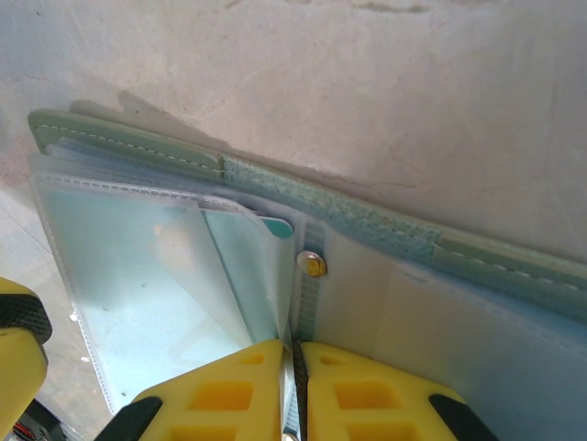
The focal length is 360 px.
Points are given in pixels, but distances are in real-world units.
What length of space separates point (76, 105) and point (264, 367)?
0.078m

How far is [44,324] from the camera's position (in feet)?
0.328

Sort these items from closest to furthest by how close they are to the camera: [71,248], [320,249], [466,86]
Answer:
[466,86] < [320,249] < [71,248]

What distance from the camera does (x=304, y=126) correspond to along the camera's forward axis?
0.063 m

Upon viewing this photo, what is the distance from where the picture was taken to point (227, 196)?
7.4cm

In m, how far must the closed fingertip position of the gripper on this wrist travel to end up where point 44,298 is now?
0.140

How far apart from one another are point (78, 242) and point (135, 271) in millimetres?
19

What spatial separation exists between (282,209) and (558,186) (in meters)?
0.044

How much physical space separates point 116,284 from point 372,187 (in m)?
0.076

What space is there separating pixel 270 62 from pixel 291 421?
0.089 metres

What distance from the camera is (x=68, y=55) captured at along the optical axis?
0.272 ft

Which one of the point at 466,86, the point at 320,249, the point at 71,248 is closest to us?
the point at 466,86

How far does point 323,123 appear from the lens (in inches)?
2.40

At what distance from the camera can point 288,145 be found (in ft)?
0.217

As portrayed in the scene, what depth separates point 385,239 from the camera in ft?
0.208

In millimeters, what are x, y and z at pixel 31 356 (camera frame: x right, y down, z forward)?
(-59, 31, 81)

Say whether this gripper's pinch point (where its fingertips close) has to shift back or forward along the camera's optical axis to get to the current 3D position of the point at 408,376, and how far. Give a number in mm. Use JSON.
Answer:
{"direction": "back", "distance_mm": 25}

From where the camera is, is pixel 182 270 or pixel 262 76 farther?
pixel 182 270

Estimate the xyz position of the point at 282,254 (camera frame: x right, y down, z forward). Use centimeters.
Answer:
(-0.1, 0.7, 7.4)

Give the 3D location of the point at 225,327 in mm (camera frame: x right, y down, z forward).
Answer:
(-16, 27, 91)

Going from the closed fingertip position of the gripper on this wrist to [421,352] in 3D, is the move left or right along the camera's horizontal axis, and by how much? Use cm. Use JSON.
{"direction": "right", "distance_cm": 2.5}

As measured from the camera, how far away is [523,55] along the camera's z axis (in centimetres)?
4.4

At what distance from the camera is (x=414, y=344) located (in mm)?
71

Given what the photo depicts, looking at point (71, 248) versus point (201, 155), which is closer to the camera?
point (201, 155)

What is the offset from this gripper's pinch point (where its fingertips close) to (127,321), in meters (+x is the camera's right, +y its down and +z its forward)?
(-0.049, -0.006, 0.013)

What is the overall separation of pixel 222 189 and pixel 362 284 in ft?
0.111

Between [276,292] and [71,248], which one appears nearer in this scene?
[276,292]
